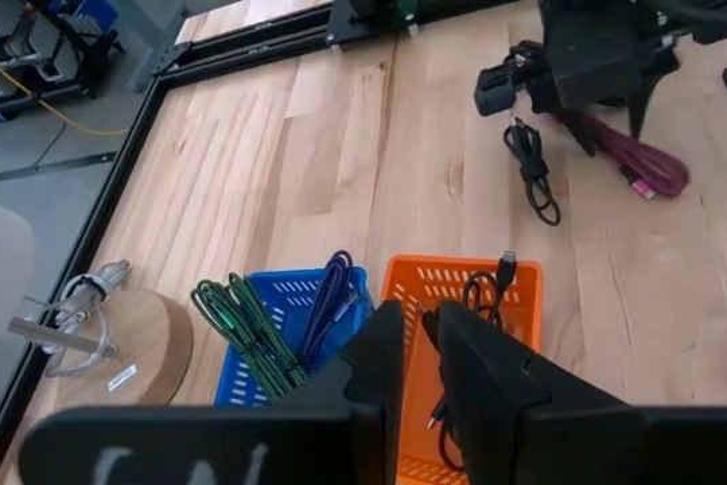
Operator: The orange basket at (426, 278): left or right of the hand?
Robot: Right.
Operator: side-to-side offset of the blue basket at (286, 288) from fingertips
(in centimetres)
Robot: Left by 9.6 centimetres.
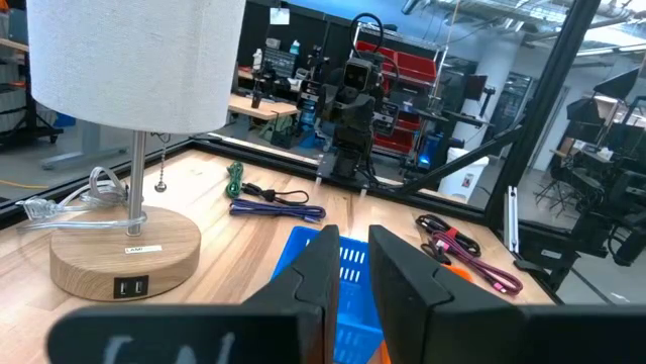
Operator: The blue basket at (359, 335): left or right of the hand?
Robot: Right.
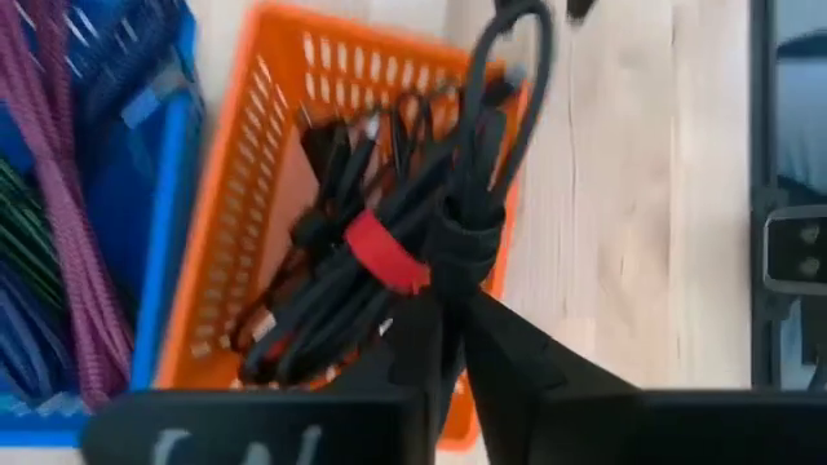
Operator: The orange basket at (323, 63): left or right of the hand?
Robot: Left.
